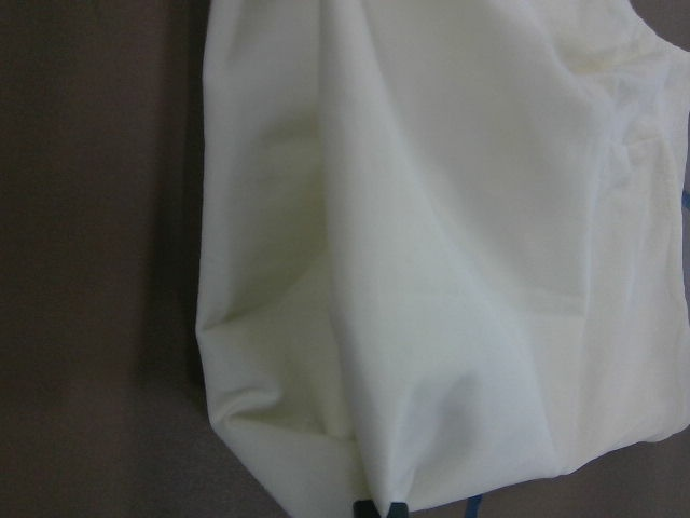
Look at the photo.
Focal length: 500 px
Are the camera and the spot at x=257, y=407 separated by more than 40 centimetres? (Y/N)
N

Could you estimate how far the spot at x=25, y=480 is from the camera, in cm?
15.4 centimetres

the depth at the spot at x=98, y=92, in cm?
15.6 centimetres

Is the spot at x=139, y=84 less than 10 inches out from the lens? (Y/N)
Y

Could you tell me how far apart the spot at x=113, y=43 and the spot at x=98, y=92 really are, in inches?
0.6 inches

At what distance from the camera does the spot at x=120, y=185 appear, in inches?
6.4 inches

